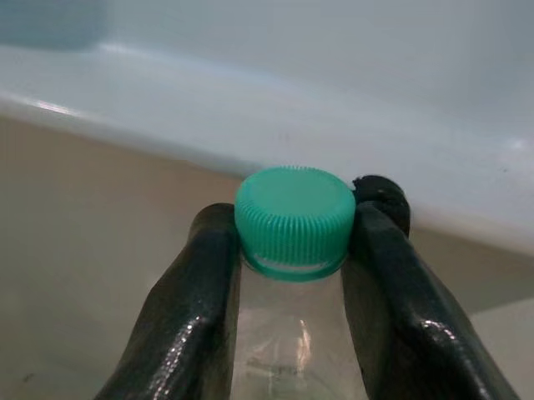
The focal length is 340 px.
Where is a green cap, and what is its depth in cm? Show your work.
Location: (294, 210)
Edges: (236, 224), (352, 224)
Span in the image = 352 − 236 = 116 px
Physical span ≈ 2.8 cm
Distance = focal length × physical span / span in the image = 340 × 2.8 / 116 = 8.2 cm
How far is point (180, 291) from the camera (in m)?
0.061
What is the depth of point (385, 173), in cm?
9.9
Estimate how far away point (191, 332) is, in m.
0.057
